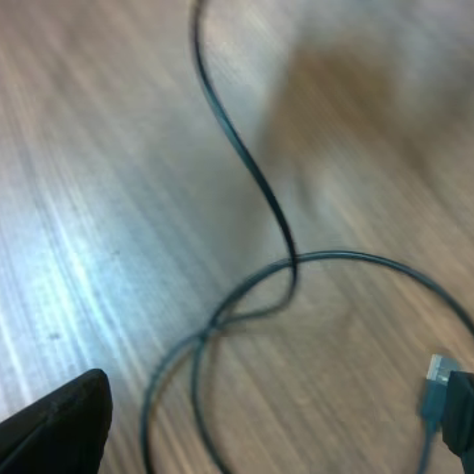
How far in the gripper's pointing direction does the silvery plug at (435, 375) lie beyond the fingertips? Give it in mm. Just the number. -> 86
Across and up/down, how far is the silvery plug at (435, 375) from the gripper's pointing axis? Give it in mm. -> 72 right and 74 down
